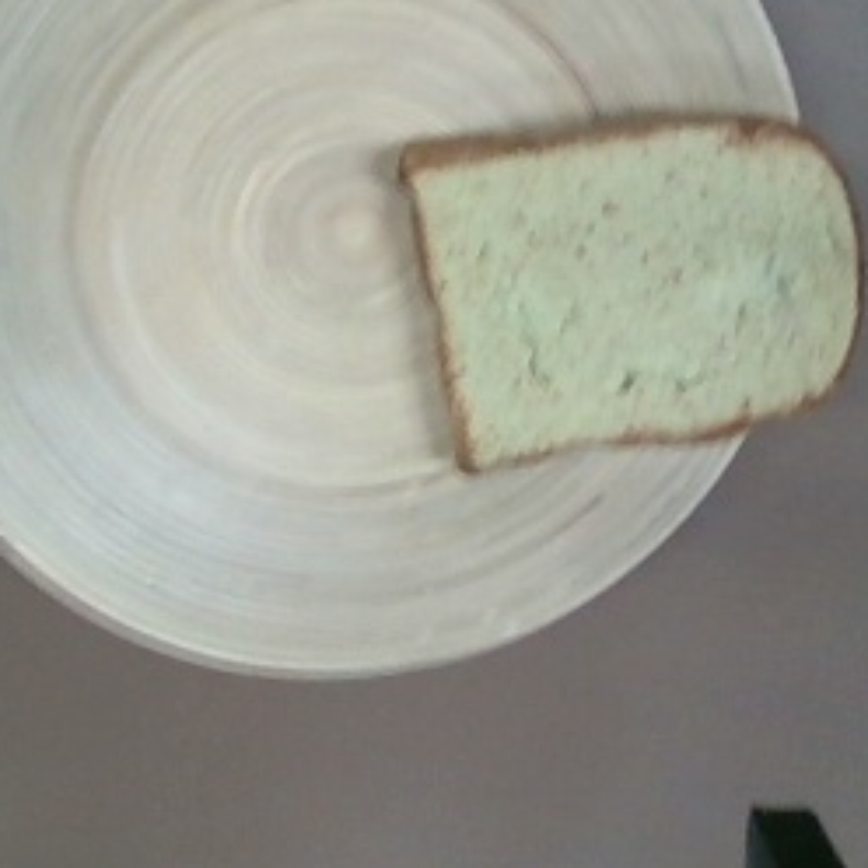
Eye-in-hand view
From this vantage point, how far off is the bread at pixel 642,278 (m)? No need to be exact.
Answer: Approximately 0.45 meters.
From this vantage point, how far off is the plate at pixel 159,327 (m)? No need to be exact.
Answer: Approximately 0.46 meters.
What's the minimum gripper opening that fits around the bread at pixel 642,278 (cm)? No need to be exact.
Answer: Probably around 14 centimeters.
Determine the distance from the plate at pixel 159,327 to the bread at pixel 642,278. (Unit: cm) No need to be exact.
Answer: Best guess: 16 centimeters.
